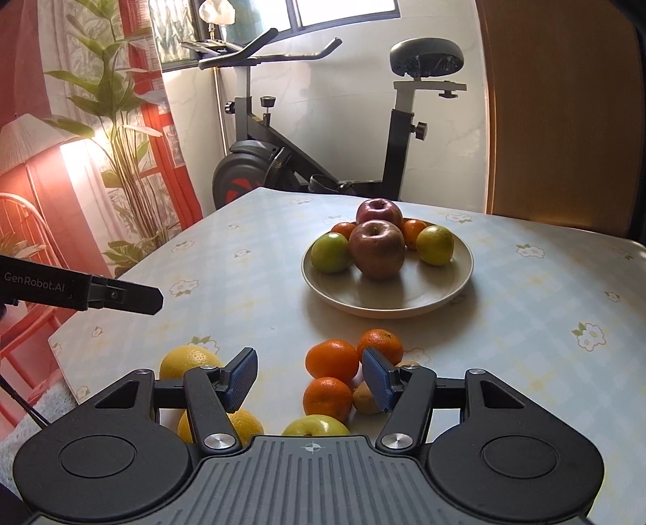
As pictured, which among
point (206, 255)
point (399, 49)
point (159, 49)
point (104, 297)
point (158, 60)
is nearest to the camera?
point (104, 297)

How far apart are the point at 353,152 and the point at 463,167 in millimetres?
447

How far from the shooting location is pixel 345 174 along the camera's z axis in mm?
1225

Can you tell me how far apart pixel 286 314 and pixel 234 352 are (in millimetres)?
69

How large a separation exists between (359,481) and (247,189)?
1.202m

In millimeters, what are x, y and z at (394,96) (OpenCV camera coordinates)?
(309, -681, 923)

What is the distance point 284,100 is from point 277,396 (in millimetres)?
1274

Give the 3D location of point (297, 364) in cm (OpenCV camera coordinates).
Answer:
(-1.1, 7.3, 26.3)

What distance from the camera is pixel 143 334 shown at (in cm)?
32.9

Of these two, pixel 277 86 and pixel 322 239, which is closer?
pixel 322 239

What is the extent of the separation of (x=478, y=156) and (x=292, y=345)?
1.021 m

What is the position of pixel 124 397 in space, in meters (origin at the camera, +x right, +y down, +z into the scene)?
(-0.055, 0.034, 0.073)

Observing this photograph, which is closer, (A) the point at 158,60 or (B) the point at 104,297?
(B) the point at 104,297

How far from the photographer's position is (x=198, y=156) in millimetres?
1244

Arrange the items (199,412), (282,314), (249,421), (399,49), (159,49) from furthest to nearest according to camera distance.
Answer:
(159,49) > (399,49) > (282,314) > (249,421) > (199,412)

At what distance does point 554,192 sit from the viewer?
375mm

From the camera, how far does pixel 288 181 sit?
1041mm

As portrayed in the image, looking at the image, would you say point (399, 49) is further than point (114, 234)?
No

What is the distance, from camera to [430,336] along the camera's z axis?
259 millimetres

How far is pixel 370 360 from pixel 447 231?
253mm

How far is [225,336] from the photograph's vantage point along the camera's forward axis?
12.12 inches

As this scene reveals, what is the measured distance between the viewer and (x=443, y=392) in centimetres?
8.6

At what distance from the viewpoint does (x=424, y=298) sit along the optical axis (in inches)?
11.61
